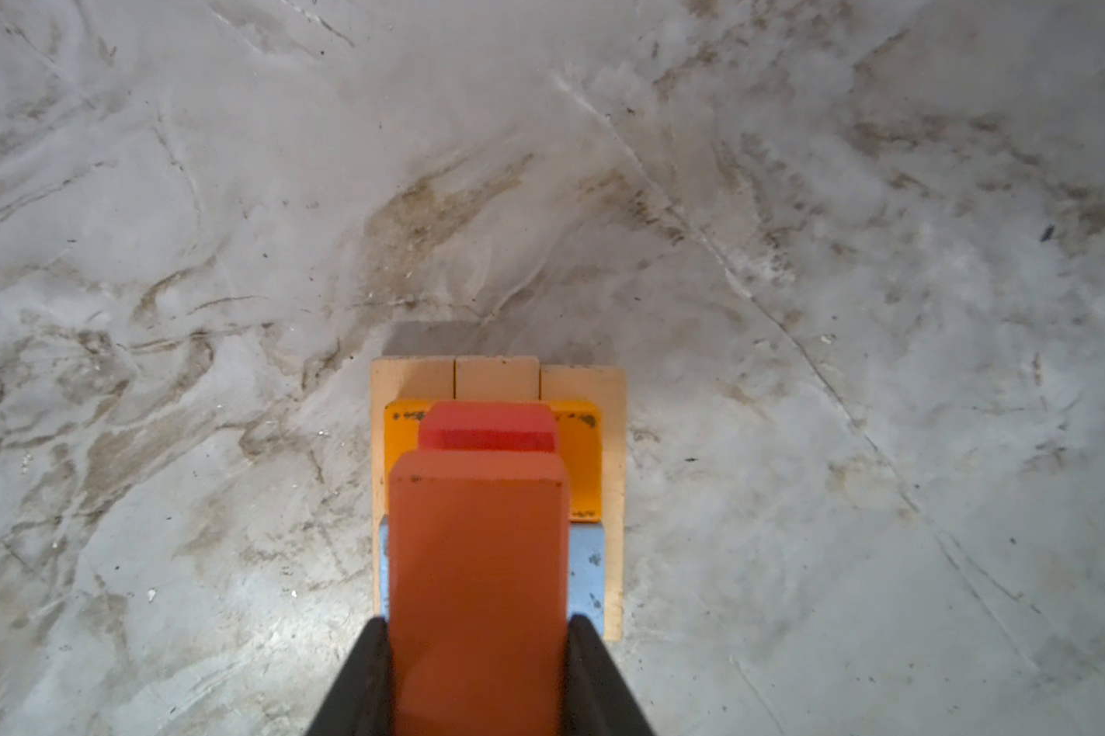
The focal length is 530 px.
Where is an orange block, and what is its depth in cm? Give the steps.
Location: (476, 503)
Edges: (389, 632), (566, 634)
Span in the image = sqrt((566 - 389)**2 + (634 - 632)**2) = 177 px
True span ~ 2.8 cm
Depth = focal length * true span / span in the image = 530 * 2.8 / 177 = 8.4 cm
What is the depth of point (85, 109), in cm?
16.8
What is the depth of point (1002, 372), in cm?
15.8
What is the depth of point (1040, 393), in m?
0.158
